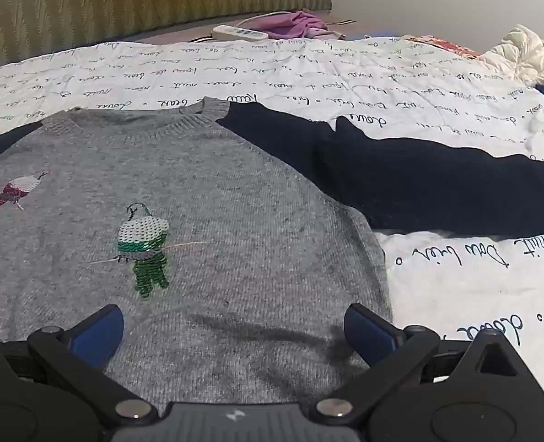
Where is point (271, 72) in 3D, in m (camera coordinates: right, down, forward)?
(0.002, -0.226, 0.489)

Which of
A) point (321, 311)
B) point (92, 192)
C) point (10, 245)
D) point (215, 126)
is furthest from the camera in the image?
point (215, 126)

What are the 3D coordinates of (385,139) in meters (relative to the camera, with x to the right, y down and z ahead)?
(0.116, -0.082, 0.328)

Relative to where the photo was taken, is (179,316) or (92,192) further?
(92,192)

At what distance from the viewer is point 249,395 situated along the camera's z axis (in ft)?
0.428

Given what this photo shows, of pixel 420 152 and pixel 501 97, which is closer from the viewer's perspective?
pixel 420 152

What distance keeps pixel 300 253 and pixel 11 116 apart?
0.452 metres

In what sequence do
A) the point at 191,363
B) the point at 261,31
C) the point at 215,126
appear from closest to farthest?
the point at 191,363 < the point at 215,126 < the point at 261,31

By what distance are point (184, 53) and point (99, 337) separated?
59.4 cm

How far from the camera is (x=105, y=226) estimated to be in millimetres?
210

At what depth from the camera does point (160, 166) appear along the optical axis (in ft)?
0.893

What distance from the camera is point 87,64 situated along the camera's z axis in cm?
53.5

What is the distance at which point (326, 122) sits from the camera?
1.123 ft

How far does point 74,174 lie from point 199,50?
1.438 ft

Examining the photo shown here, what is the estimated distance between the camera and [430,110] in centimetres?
41.6

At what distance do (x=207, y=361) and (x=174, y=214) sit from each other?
11.0 cm

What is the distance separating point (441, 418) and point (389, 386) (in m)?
0.015

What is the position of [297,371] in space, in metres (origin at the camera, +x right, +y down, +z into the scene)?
(0.012, 0.065, 0.138)

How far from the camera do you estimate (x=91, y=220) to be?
0.212m

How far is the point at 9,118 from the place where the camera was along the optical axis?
36.1 cm

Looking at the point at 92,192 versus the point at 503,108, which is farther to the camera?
the point at 503,108

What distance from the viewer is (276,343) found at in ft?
0.486

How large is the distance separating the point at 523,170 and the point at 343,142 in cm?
21.5
